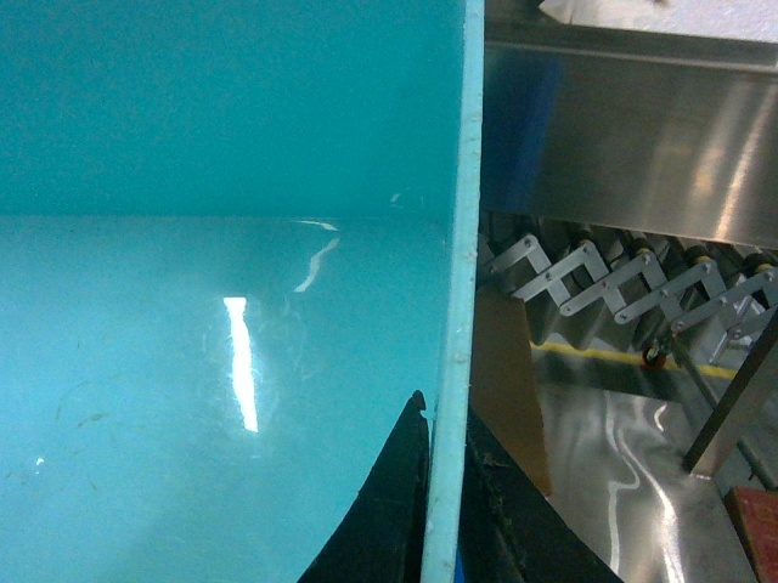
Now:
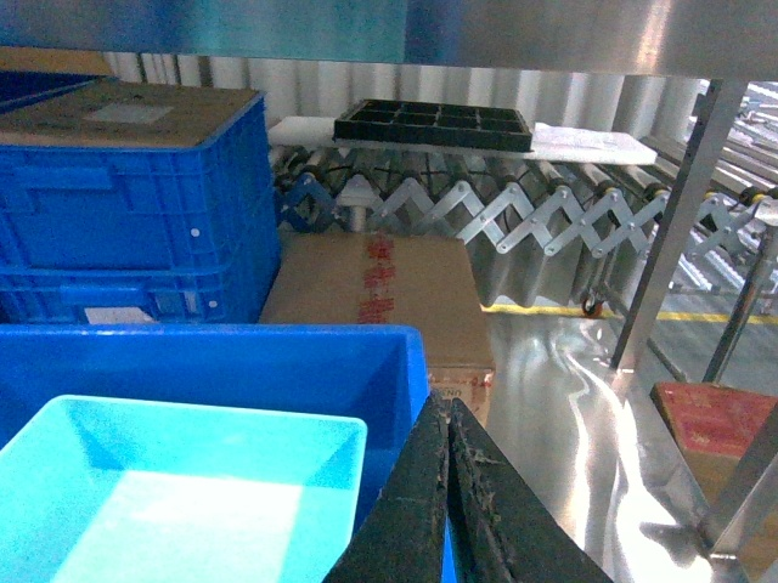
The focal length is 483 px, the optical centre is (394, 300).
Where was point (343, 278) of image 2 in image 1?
hidden
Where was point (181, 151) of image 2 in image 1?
hidden
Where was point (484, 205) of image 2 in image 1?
[551, 263]
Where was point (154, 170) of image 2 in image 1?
hidden
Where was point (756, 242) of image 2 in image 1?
out of view
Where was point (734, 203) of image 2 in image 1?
out of view
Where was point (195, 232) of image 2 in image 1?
hidden
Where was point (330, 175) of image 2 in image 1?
hidden
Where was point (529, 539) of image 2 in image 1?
on the gripper
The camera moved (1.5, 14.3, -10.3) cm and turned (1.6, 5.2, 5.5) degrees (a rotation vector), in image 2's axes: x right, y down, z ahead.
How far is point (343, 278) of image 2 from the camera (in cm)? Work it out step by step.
In image 1: hidden, so can't triangulate
Estimated depth ≈ 91.6 cm
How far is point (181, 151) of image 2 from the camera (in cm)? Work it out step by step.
In image 1: hidden, so can't triangulate
Estimated depth ≈ 55.8 cm
